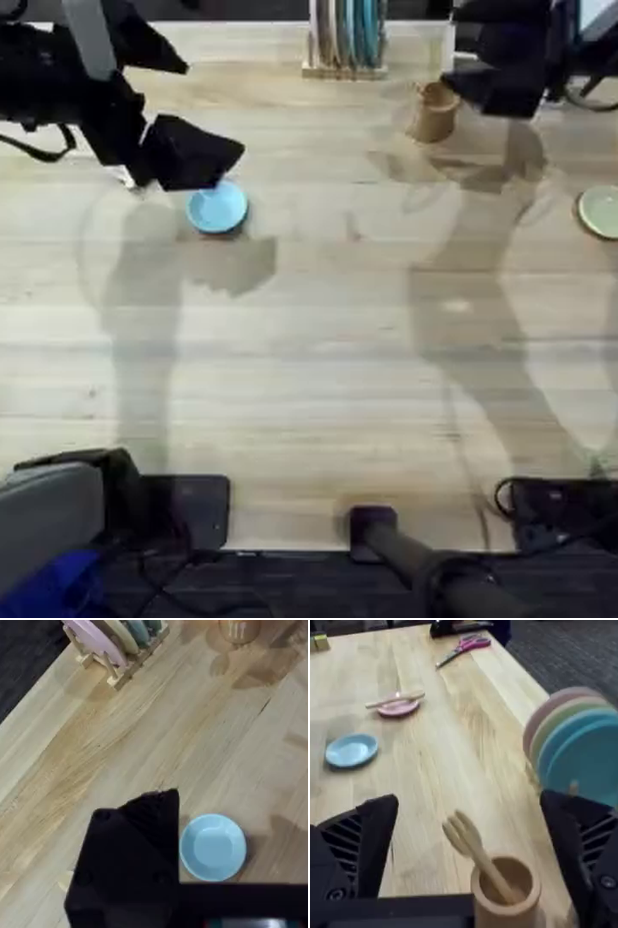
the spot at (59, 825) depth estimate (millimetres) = 422
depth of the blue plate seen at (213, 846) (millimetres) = 371
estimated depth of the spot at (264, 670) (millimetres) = 431
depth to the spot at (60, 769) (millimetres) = 446
